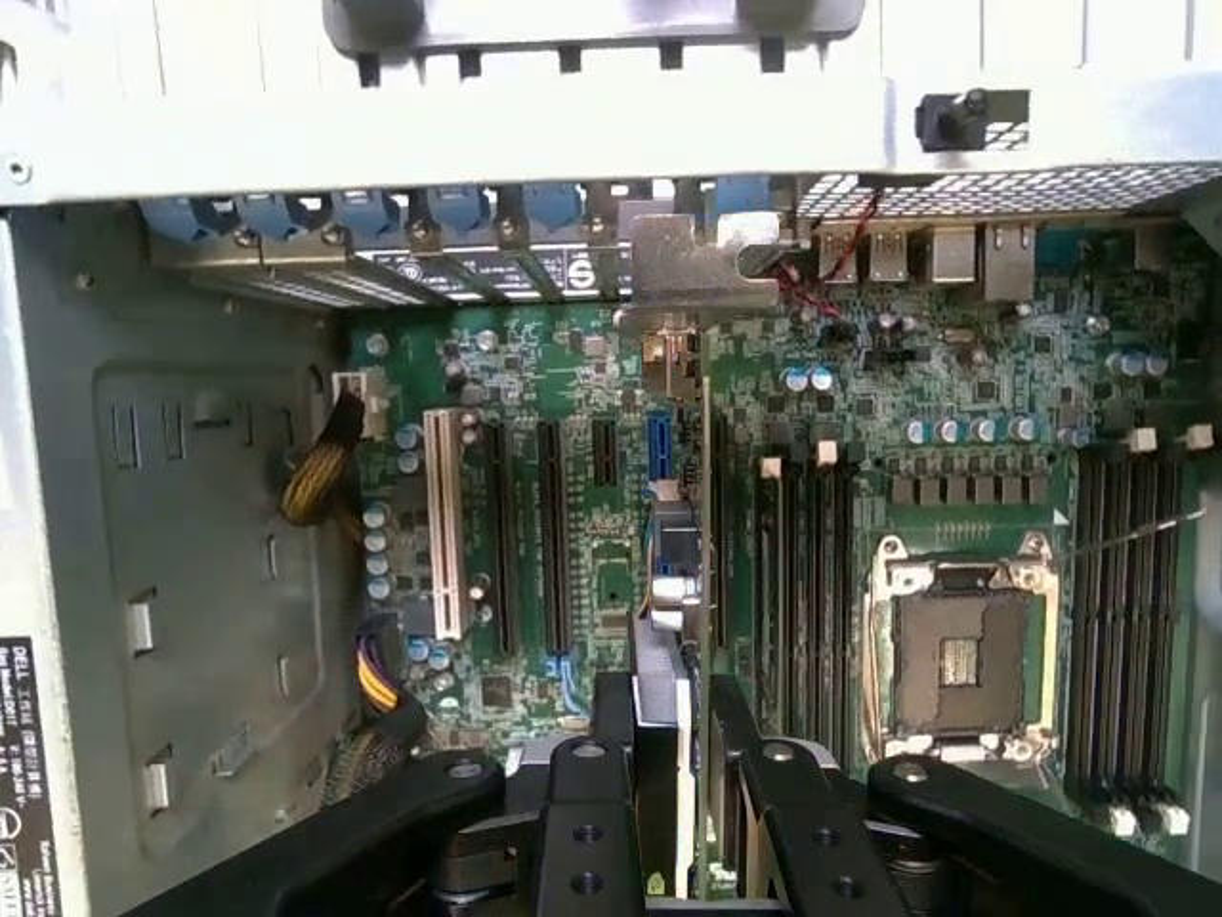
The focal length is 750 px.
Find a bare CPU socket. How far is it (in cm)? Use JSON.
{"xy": [965, 652], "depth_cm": 29.1}
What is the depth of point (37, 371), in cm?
14.2
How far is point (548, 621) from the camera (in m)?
0.289
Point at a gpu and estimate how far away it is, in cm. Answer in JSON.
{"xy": [671, 591], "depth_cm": 14.5}
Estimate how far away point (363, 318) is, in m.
0.282
